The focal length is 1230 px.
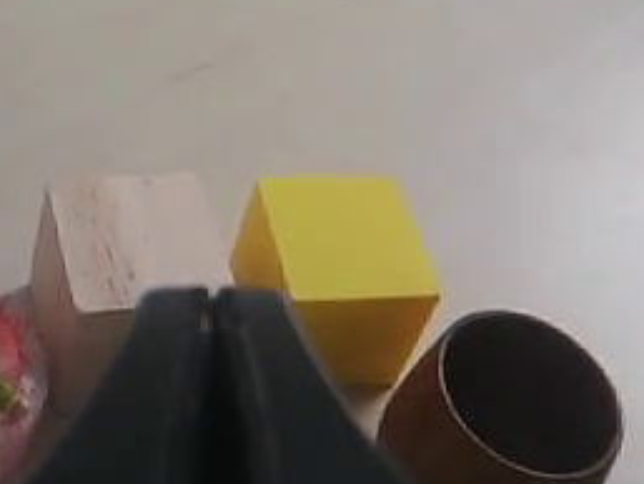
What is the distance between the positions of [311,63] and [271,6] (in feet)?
0.16

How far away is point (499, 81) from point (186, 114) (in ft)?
0.59

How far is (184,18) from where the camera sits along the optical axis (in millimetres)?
630

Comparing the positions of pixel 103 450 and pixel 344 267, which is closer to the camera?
pixel 103 450

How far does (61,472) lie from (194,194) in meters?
0.39

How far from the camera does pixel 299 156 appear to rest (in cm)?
58.8

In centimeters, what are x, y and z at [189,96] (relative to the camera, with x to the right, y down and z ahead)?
(-6.4, -7.0, 59.4)

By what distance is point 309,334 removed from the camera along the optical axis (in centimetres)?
47.4

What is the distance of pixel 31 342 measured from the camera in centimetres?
43.7

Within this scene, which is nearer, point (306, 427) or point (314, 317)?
point (306, 427)

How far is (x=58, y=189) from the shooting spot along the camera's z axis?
0.46 m

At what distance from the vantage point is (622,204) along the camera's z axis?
625mm

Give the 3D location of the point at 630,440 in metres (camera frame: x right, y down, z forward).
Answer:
(0.123, 0.077, 0.533)

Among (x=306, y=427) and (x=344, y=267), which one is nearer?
(x=306, y=427)

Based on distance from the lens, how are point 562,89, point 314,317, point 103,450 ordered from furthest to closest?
1. point 562,89
2. point 314,317
3. point 103,450

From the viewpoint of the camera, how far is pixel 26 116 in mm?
556

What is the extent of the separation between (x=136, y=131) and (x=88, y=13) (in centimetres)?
8.4

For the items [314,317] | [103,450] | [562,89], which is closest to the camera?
[103,450]

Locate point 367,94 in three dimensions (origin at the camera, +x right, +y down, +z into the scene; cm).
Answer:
(2.3, -7.5, 63.0)

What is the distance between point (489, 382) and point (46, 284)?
0.17 metres

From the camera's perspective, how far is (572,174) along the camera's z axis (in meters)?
0.63

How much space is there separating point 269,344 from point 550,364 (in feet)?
1.19

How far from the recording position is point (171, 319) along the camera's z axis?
10.8cm
